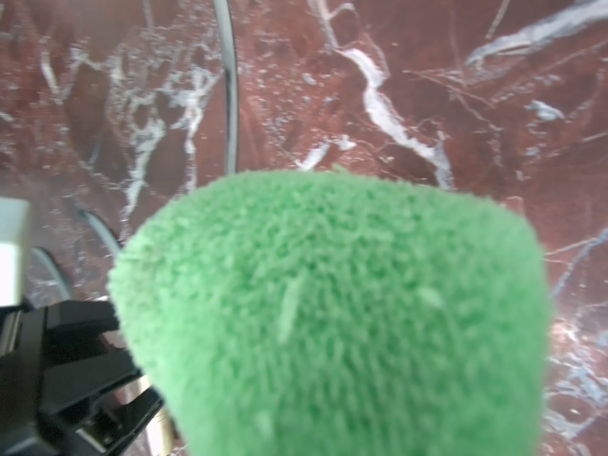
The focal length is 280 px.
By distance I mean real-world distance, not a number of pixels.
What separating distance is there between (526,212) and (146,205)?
320 mm

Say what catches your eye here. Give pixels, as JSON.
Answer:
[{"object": "green fuzzy rag", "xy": [330, 318]}]

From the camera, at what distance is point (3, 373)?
14.0 centimetres

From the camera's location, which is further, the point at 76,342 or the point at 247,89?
the point at 247,89

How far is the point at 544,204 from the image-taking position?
13.4 centimetres

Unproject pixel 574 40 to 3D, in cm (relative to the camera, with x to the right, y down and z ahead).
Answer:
(12.6, -8.1, 11.7)

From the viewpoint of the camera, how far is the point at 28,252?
4.67 inches

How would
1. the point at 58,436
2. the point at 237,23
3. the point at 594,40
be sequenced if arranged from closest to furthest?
the point at 594,40, the point at 58,436, the point at 237,23

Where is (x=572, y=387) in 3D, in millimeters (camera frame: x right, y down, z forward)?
(150, 84, 142)

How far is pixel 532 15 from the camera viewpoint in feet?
0.404

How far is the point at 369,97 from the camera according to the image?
0.170 m

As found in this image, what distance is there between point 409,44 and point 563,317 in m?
0.164

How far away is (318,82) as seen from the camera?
0.185 metres

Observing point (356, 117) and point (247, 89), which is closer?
point (356, 117)

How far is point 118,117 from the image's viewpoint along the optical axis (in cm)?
29.7

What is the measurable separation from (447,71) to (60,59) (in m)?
0.390

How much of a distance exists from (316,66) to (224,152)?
98mm

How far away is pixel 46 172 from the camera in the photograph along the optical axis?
0.391 meters
